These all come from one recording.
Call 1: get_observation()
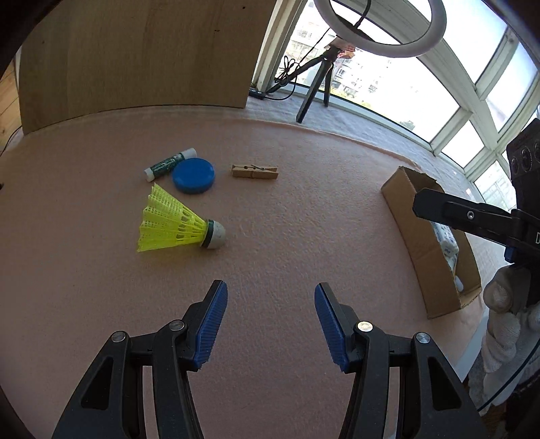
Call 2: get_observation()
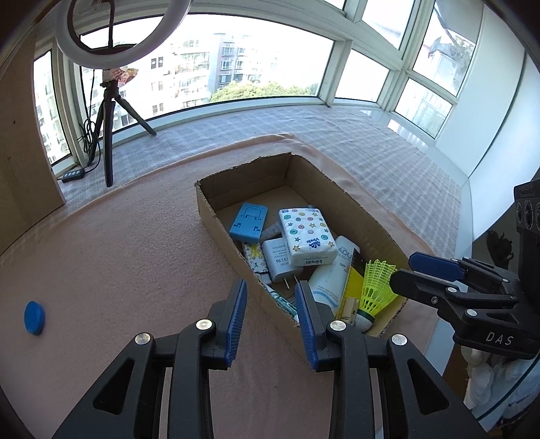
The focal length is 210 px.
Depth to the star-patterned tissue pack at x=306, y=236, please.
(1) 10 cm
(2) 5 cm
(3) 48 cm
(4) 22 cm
4
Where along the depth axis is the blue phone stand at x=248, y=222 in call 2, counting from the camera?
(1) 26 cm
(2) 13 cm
1
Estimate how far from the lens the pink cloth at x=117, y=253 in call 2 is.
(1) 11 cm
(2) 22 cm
2
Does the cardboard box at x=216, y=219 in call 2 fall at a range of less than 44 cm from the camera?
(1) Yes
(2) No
1
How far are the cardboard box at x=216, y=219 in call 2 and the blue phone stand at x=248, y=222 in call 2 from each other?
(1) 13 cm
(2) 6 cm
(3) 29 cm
2
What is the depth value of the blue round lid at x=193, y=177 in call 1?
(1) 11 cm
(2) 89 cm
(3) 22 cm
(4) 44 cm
3
